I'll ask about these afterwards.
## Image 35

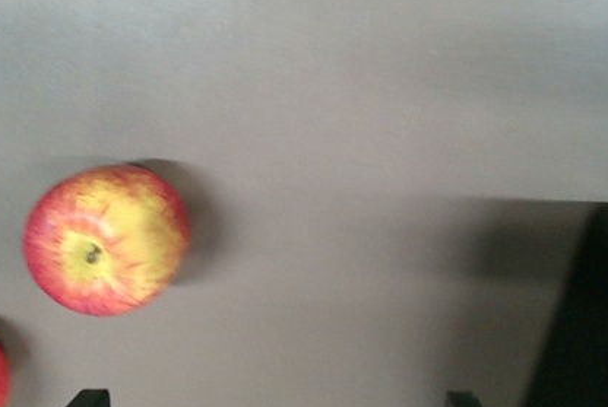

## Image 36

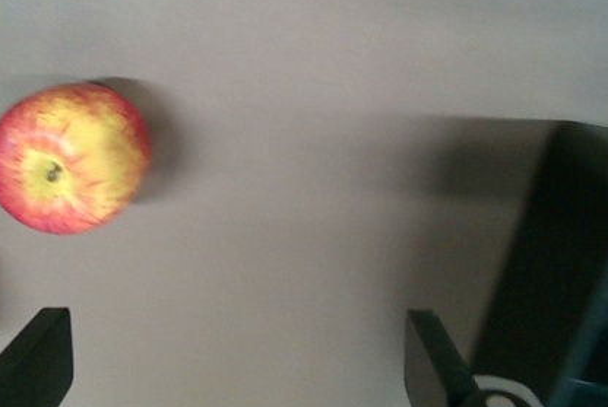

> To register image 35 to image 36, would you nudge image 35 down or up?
up
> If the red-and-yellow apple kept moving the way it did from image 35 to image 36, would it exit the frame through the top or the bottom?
the top
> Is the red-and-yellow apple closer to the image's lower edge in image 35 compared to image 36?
yes
